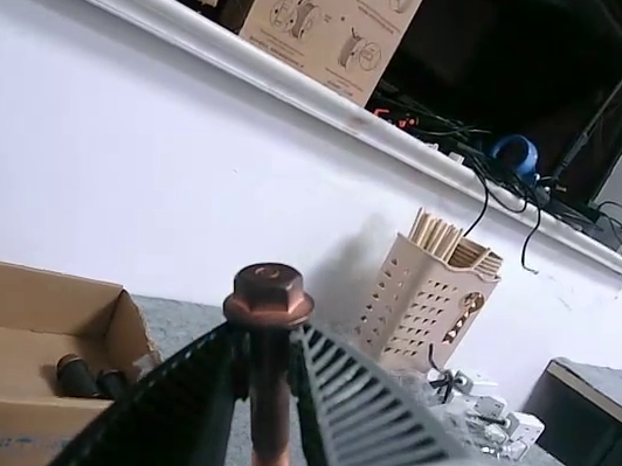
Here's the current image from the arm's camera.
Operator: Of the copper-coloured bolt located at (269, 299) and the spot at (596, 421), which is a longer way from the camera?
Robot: The spot at (596, 421)
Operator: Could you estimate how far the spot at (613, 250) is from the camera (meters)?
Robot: Roughly 1.04 m
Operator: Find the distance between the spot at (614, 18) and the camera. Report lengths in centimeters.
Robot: Roughly 95 cm
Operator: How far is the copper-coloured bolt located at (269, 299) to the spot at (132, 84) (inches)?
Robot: Roughly 15 in
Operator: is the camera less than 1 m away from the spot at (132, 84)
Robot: Yep
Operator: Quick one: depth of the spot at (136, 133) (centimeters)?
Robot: Roughly 46 cm
